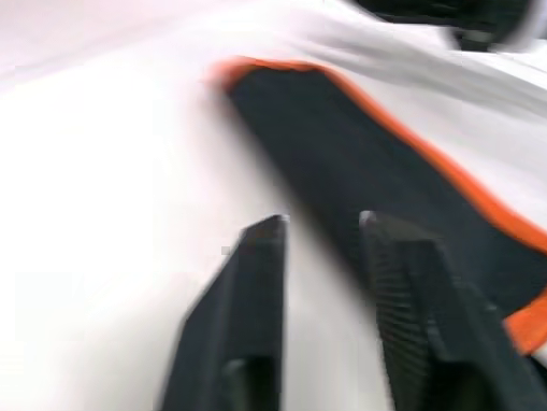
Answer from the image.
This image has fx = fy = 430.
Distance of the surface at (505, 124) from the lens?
About 25.3 centimetres.

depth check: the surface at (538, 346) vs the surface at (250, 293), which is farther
It's the surface at (538, 346).

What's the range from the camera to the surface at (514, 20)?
Looks like 23.4 centimetres.

